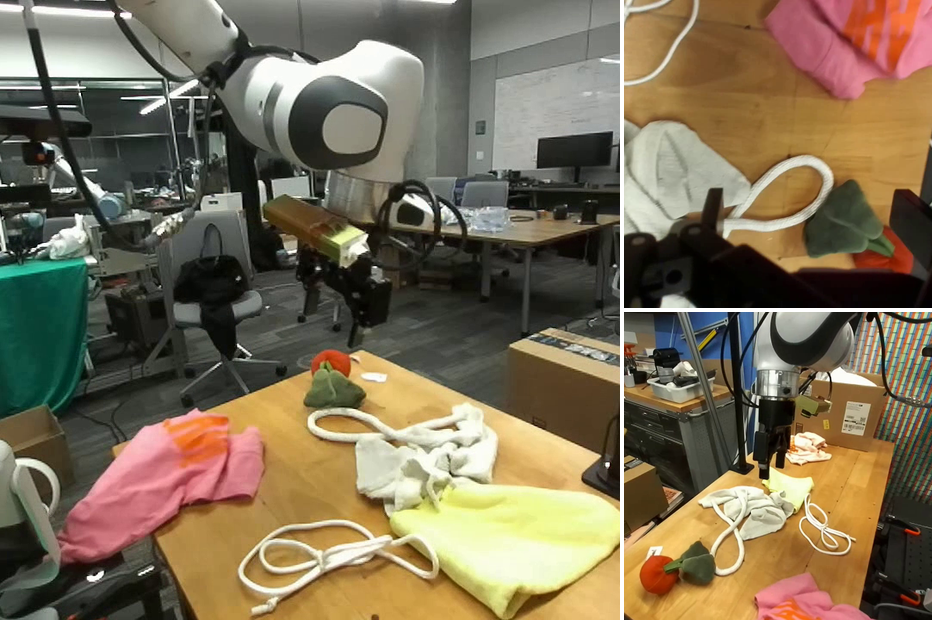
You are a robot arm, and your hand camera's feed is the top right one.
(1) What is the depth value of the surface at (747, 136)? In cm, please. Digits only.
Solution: 39.4
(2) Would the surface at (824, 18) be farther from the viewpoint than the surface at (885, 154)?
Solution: No.
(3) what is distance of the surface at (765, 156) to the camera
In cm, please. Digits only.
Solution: 41.0
